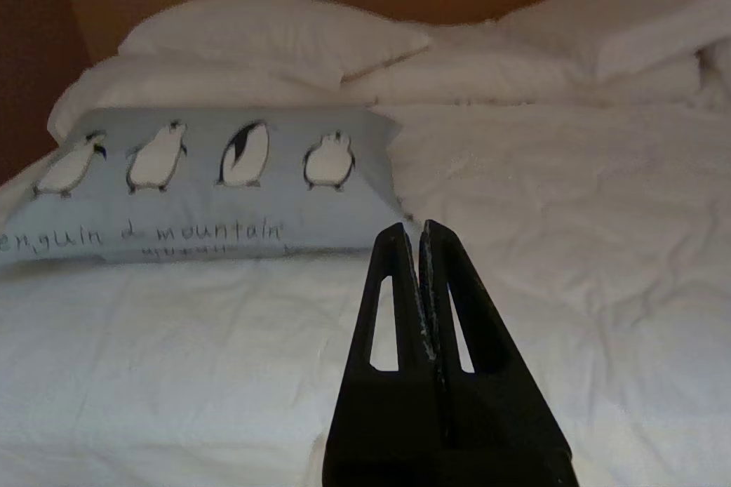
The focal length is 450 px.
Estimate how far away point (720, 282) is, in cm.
58.6
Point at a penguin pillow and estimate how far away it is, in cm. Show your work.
Pixel: (173, 184)
Endpoints: (30, 188), (391, 176)
Apparent size = √((391 − 30)² + (188 − 176)²) = 361 px
True size ≈ 45.8 cm
Distance from the camera = focal length × true size / apparent size = 450 × 45.8 / 361 = 57.1 cm
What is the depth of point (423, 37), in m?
1.30
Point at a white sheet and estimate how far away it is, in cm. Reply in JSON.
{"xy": [132, 374], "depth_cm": 46.1}
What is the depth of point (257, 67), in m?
1.13
